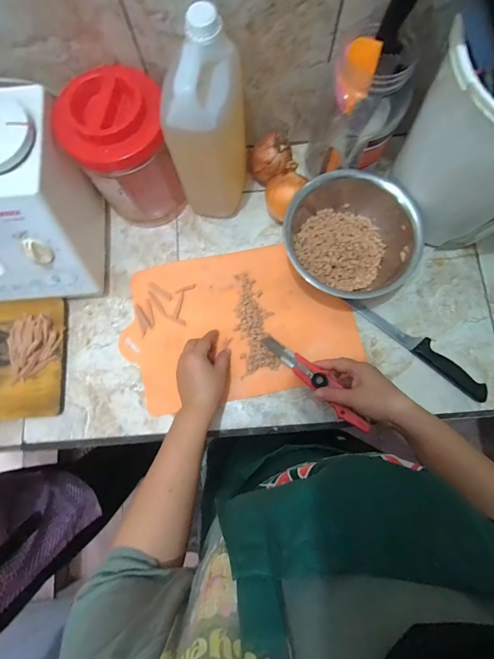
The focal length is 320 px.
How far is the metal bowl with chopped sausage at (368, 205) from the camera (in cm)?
48.9
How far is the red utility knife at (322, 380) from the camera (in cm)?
44.3
